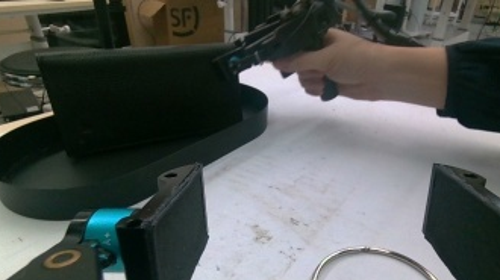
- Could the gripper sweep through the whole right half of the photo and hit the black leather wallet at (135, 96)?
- No.
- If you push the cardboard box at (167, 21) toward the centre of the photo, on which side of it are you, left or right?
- Left.
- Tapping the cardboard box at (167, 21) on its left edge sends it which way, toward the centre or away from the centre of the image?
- Toward the centre.
